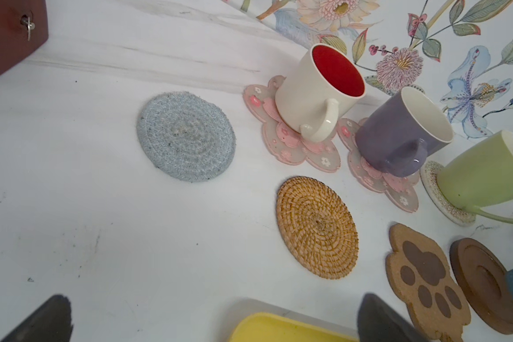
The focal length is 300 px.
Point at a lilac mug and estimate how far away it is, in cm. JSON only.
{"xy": [405, 130], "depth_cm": 37.5}
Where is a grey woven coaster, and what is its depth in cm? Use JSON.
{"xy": [185, 132], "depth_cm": 31.1}
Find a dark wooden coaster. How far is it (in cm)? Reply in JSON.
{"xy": [479, 271], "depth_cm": 39.5}
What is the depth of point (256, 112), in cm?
38.4
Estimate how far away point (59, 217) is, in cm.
22.5
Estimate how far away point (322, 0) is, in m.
0.53
